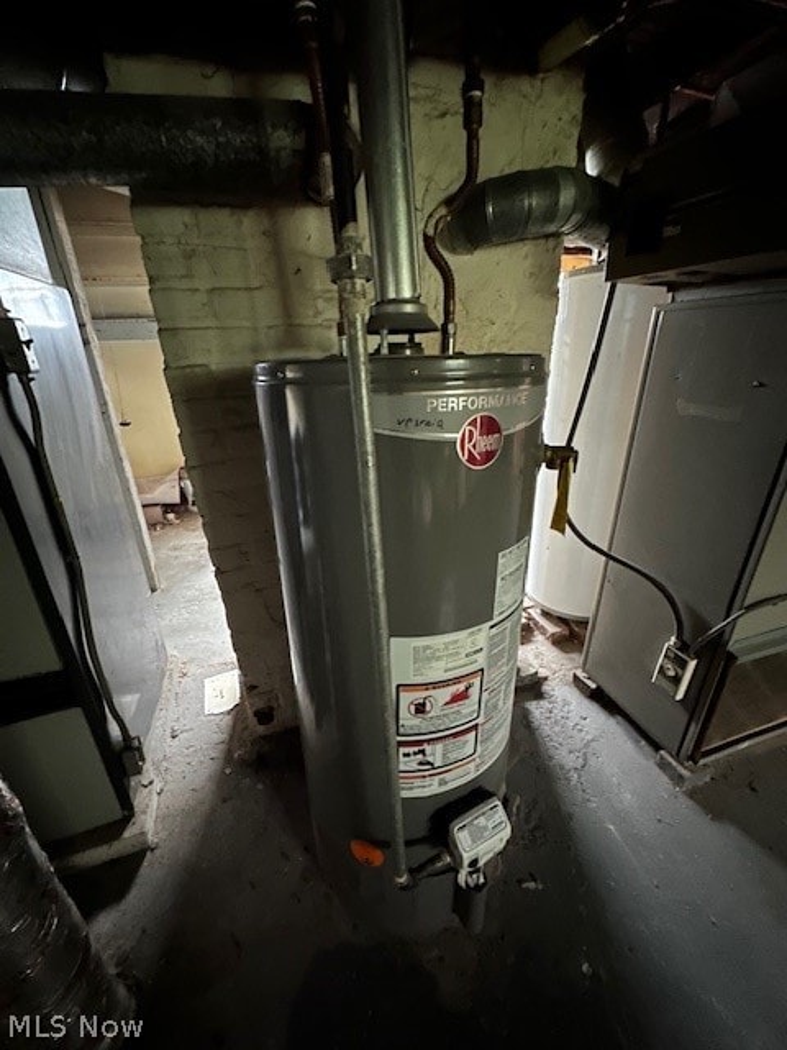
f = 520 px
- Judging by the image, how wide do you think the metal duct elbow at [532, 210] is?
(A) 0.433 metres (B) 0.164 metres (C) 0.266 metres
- B
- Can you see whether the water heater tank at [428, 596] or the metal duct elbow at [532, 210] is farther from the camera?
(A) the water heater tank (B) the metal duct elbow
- B
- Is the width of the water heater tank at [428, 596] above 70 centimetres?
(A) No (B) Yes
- A
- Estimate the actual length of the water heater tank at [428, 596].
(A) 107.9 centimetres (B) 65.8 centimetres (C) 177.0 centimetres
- A
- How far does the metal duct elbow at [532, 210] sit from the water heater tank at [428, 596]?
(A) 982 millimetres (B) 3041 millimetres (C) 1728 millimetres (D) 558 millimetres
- A
